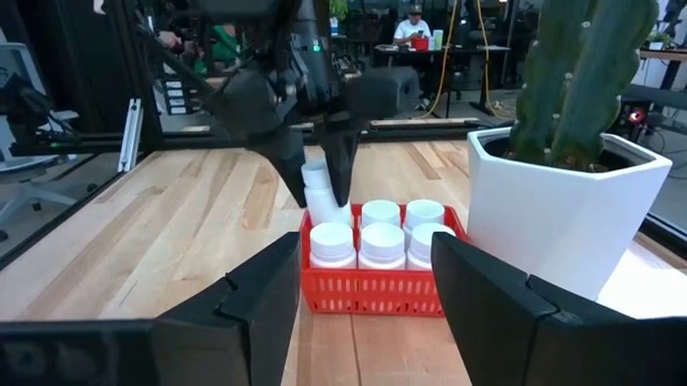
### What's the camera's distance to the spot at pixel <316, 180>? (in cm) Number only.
30.3

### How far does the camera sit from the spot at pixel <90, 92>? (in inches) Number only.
109.6

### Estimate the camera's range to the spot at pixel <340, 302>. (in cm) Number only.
29.6

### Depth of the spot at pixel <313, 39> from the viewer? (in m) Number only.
0.266

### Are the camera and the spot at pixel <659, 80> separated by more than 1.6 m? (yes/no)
yes

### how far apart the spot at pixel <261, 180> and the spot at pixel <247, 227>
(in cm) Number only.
14.8

